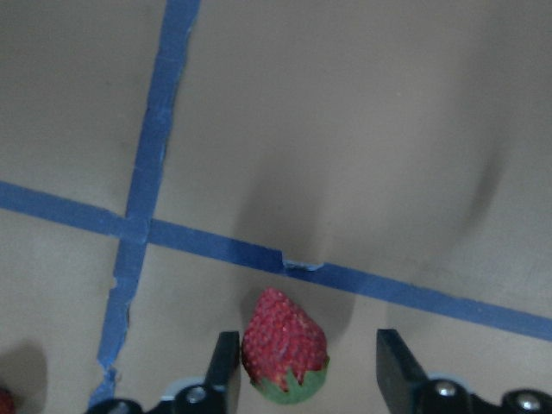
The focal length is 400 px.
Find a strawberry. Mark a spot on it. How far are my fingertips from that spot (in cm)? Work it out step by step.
Where the fingertips would meet: at (307, 352), depth ≈ 16.0 cm
Strawberry: at (285, 355), depth ≈ 13.0 cm
Forward = object depth - fingertip depth = 13.0 - 16.0 = -3.0 cm
Right of the fingertips ≈ -1.0 cm
Down from the fingertips ≈ -1.0 cm
Distance = √(forward² + right² + down²) = √((-3.0)² + (-1.0)² + (-1.0)²) = 3.3 cm
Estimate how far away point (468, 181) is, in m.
0.144
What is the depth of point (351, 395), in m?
0.172
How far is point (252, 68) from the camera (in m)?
0.130
